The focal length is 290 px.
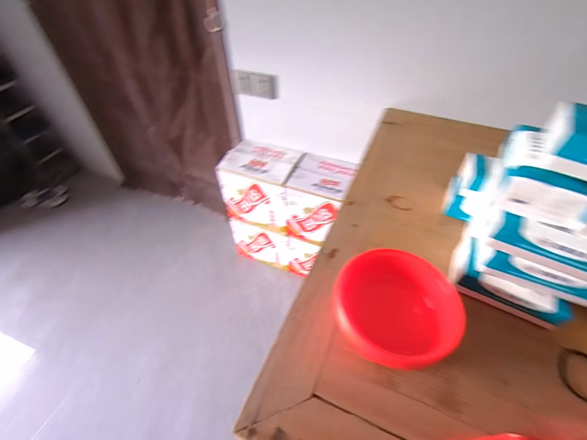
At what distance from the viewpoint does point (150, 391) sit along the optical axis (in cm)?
118.1

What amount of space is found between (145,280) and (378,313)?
1524mm

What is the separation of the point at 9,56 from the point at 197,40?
54.54 inches

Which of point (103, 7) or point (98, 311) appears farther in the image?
point (98, 311)

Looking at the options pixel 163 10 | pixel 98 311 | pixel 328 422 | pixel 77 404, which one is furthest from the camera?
pixel 98 311

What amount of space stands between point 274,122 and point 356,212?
2.299 feet

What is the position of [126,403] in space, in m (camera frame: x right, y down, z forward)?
(-0.675, 0.741, 1.168)

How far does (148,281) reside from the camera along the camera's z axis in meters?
1.590

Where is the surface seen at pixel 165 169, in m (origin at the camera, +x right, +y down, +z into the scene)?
(-0.869, -0.346, 1.959)

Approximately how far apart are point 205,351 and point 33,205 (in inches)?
67.90

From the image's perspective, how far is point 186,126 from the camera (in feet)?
4.675

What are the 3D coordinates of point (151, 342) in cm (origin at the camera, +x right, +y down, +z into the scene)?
(-65.2, 56.5, 132.9)

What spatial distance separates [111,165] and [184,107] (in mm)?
1192

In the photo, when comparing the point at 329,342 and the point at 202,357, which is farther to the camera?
the point at 202,357

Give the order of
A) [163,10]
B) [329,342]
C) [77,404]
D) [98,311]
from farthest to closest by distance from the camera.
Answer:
[98,311] > [77,404] > [163,10] > [329,342]

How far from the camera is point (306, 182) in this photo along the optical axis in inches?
43.08

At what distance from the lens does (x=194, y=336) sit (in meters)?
1.349

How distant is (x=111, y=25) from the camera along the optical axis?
113.5 centimetres

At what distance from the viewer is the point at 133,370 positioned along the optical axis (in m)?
1.244

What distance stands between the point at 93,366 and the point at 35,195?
1.519 metres

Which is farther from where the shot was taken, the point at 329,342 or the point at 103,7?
the point at 103,7

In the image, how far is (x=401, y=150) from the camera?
31.15 inches

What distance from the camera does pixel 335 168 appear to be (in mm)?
1165
